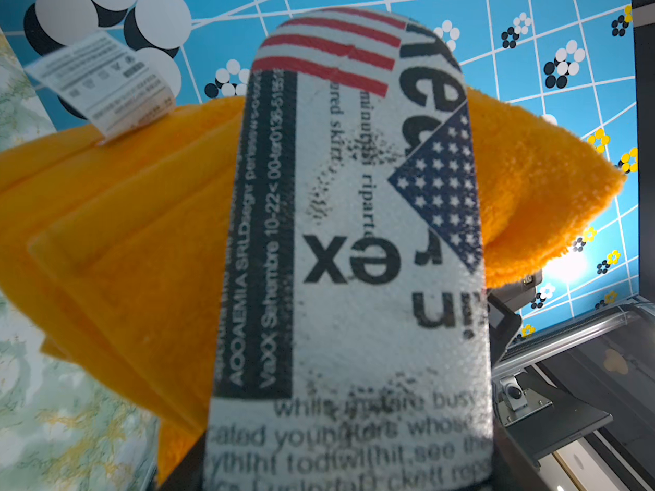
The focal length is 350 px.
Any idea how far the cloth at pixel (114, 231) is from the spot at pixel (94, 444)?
Approximately 43 centimetres.
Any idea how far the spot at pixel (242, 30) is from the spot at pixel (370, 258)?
Approximately 57 centimetres.
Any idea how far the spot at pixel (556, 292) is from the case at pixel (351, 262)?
Approximately 81 centimetres.
